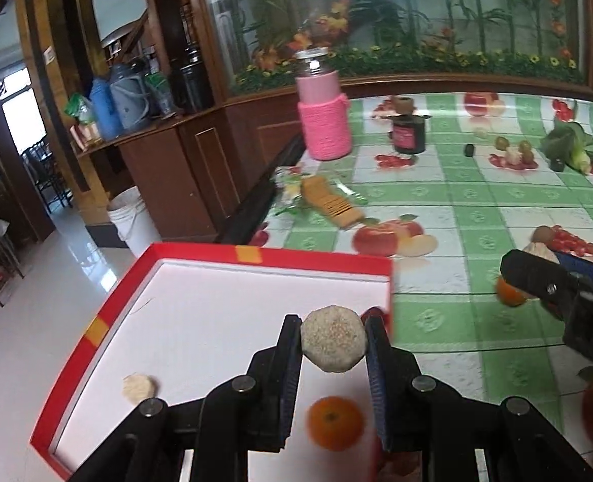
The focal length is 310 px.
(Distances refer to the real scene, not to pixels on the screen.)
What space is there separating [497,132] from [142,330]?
0.649 metres

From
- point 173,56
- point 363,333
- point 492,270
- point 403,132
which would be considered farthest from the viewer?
point 173,56

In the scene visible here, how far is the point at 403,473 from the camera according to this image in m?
0.145

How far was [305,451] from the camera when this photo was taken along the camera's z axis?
16.7 cm

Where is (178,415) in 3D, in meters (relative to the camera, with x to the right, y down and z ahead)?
(-0.033, 0.046, 0.070)

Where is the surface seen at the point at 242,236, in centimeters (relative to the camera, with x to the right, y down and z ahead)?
(-6.5, -0.6, 37.5)

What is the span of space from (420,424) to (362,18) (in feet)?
4.599

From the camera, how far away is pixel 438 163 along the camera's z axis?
433 millimetres

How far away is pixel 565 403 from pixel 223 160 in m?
1.545

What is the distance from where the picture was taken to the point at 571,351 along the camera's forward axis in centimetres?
16.2

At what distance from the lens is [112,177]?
70.29 inches

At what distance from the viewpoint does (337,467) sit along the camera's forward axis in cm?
15.5

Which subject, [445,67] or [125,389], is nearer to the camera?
[125,389]

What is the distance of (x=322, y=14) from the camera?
1.057m

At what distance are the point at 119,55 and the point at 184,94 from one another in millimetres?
780

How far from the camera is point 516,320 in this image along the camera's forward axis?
0.204 metres

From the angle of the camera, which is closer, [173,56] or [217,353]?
[217,353]

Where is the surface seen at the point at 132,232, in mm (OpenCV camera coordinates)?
(-1004, -50, 1728)

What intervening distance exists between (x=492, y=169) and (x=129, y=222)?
1.837 m

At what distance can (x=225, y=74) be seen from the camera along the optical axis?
1302 millimetres

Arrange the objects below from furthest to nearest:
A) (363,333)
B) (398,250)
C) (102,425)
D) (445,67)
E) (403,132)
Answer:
(445,67), (403,132), (398,250), (102,425), (363,333)

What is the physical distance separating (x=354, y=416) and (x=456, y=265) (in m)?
0.180

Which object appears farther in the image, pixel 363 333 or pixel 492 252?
pixel 492 252
